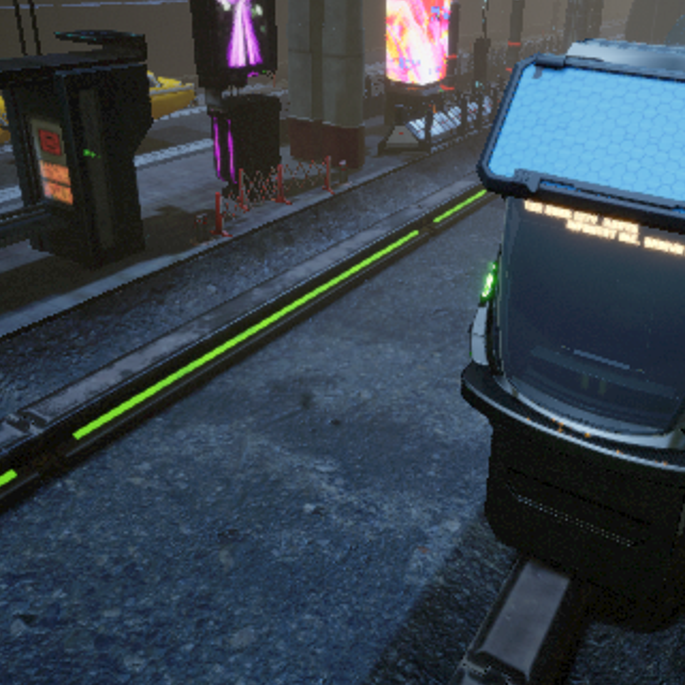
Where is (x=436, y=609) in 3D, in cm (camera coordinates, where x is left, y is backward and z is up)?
(-110, -794, -284)

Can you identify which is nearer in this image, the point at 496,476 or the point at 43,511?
the point at 496,476

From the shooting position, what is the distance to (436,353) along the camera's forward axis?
40.3 ft

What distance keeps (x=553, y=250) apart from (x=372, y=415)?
456 centimetres

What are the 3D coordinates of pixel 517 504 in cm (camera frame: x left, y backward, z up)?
(-183, -711, -162)

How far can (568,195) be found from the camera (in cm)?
520

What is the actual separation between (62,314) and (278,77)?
70.6 feet

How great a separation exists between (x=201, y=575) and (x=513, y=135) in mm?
6019

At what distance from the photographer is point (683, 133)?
4.87m

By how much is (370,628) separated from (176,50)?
27461mm

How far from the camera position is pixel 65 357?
11570 mm

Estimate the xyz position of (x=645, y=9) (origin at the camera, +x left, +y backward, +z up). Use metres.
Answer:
(-15.20, -30.35, 16.70)

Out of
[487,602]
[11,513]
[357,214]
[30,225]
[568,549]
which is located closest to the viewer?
[568,549]

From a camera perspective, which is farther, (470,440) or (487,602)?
(470,440)

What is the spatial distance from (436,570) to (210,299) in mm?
7089

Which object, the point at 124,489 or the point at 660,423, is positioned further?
the point at 124,489

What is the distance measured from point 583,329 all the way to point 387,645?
3.89 metres

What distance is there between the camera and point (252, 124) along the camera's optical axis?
15215 mm

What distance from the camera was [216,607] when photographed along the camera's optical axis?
8.19 metres

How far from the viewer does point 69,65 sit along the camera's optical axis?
1144 centimetres

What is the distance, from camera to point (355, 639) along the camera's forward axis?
25.3ft

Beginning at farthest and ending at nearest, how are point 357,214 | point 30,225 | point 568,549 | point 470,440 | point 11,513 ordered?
1. point 357,214
2. point 30,225
3. point 470,440
4. point 11,513
5. point 568,549

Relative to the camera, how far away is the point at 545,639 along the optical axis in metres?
6.69
